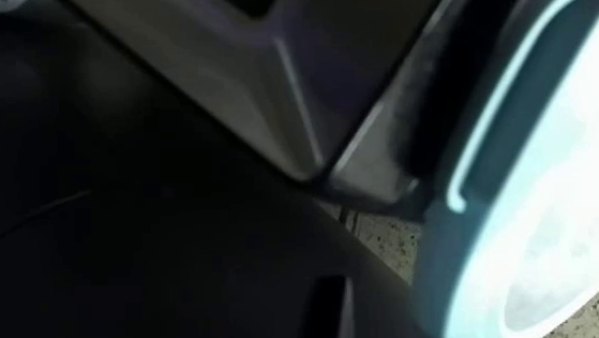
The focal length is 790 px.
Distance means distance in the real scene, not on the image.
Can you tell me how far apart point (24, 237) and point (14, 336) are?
3.3 centimetres

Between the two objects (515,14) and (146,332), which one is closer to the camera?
(515,14)

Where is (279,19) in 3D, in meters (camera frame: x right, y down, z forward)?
(-0.003, -0.022, 0.119)

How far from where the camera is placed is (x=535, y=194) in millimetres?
148

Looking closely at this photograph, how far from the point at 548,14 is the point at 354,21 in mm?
30

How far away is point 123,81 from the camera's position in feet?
1.18

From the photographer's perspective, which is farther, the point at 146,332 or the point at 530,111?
the point at 146,332

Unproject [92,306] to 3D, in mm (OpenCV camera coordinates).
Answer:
(-62, 42, 248)

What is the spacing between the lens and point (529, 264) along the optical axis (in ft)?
0.61

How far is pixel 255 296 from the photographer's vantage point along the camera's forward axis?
0.860 ft

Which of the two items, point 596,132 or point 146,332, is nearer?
point 596,132

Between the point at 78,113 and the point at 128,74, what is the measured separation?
5.0cm

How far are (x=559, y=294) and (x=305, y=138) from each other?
141 mm

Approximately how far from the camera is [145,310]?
0.25 metres

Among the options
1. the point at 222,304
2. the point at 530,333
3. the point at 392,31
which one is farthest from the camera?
the point at 222,304

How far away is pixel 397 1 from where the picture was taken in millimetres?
115

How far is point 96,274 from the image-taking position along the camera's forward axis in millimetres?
255

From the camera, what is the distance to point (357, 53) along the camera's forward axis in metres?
0.12

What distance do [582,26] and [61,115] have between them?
234 millimetres

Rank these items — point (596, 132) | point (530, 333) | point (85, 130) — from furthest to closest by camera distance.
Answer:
point (85, 130)
point (530, 333)
point (596, 132)

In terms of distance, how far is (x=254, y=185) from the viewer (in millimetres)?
327

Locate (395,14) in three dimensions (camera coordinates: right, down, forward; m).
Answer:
(0.014, -0.022, 0.115)
